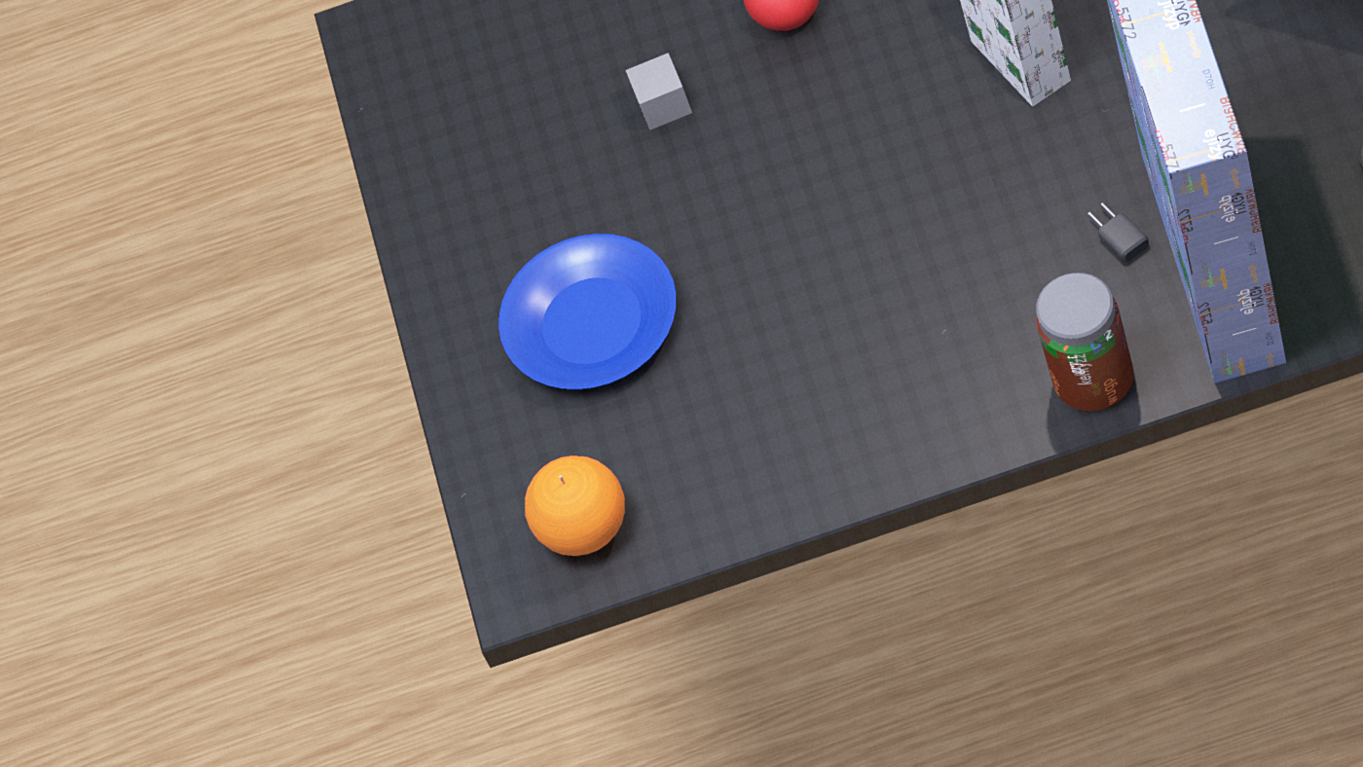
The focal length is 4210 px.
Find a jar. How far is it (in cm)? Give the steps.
Pixel: (1084, 342)
Edges: (1044, 351), (1124, 331)
Span in the image = sqrt((1124 - 1044)^2 + (351 - 331)^2) = 82 px
Real span: about 6.2 cm
Distance = focal length * real span / span in the image = 4210 * 6.2 / 82 = 318.3 cm
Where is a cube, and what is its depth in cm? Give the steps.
Pixel: (658, 91)
Edges: (647, 61), (670, 121)
Span in the image = sqrt((670 - 647)^2 + (121 - 61)^2) = 64 px
Real span: about 5.2 cm
Distance = focal length * real span / span in the image = 4210 * 5.2 / 64 = 342.1 cm
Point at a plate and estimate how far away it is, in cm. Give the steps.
Pixel: (587, 310)
Edges: (503, 347), (670, 275)
Span in the image = sqrt((670 - 503)^2 + (347 - 275)^2) = 182 px
Real span: about 14.4 cm
Distance = focal length * real span / span in the image = 4210 * 14.4 / 182 = 333.1 cm
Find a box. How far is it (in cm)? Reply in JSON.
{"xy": [1199, 181], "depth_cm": 298.3}
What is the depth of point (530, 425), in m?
3.326
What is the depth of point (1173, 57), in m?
3.018
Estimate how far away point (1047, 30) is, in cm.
331.6
